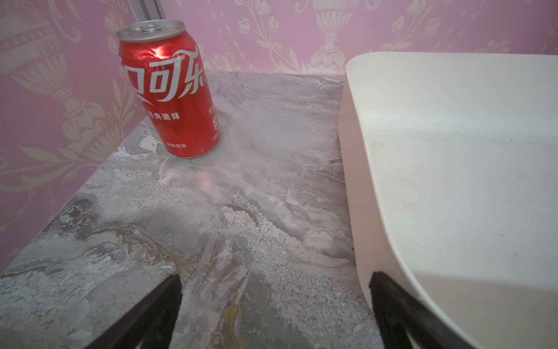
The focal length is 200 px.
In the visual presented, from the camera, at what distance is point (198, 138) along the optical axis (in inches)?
8.22

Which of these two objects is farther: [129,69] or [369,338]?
[129,69]

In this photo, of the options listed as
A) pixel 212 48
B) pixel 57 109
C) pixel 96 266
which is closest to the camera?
pixel 96 266

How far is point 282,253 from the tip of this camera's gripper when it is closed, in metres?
0.064

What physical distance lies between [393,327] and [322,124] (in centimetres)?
22.0

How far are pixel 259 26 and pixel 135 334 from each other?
1.376ft

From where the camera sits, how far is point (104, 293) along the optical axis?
143mm

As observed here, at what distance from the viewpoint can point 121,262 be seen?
157 mm

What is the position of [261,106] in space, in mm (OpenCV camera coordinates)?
(-24, -93, 300)

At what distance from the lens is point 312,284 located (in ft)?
0.472

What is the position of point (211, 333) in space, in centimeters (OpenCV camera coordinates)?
(-4.3, 9.9, 12.7)

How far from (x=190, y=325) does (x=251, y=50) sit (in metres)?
0.410

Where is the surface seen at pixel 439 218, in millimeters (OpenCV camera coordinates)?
(143, 39, 171)

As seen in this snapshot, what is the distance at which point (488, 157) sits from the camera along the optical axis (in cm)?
21.6

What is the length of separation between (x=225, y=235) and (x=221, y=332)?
0.063m

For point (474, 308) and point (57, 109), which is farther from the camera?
point (57, 109)

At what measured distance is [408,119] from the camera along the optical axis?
256 millimetres

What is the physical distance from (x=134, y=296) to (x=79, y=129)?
0.804 feet

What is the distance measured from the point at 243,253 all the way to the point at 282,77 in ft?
0.992

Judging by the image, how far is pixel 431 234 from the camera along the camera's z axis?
0.161m

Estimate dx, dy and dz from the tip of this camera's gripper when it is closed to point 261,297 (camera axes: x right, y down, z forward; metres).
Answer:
(-0.011, 0.034, 0.044)

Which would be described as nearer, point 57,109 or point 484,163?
point 484,163

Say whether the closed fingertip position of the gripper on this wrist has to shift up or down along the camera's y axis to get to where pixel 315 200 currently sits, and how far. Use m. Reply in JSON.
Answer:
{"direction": "up", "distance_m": 0.024}

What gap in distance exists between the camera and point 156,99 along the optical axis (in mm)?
170

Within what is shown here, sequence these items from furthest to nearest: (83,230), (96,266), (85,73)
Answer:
1. (85,73)
2. (83,230)
3. (96,266)

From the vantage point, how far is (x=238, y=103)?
1.004ft

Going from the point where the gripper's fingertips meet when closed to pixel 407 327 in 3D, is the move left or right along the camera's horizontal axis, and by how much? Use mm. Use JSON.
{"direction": "right", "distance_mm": 47}
